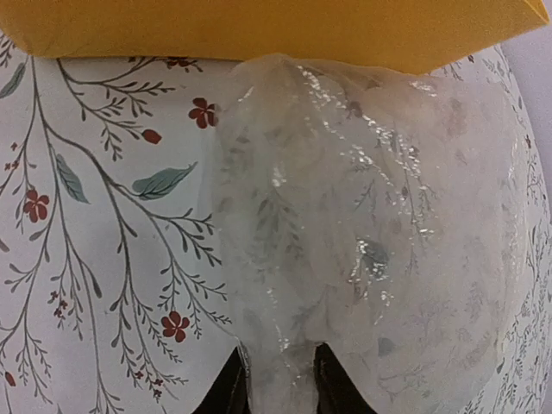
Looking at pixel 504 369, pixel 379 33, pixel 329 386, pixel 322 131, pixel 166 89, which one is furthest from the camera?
pixel 504 369

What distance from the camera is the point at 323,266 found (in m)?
0.153

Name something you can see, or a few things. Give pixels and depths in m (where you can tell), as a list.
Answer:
- clear zip-top bag [371,224]
- basket [260,29]: 0.110 m

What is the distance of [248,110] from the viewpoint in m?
0.148

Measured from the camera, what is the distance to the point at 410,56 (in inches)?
5.37

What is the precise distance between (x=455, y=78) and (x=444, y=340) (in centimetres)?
23.0

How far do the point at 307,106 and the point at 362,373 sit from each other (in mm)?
162

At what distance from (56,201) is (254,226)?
0.097 meters

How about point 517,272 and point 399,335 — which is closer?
point 399,335

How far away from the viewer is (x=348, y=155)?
0.166 meters

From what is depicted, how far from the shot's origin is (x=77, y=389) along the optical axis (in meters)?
0.100

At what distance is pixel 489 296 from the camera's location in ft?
0.683

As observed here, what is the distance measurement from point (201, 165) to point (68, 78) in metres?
0.088

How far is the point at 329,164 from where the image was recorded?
16.1cm

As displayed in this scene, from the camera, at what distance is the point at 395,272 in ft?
0.556

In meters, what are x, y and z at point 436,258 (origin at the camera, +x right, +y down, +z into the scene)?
(0.113, 0.038, 0.185)

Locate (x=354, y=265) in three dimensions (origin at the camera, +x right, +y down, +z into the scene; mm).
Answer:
(44, 34, 160)

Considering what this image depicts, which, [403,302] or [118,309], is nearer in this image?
[118,309]
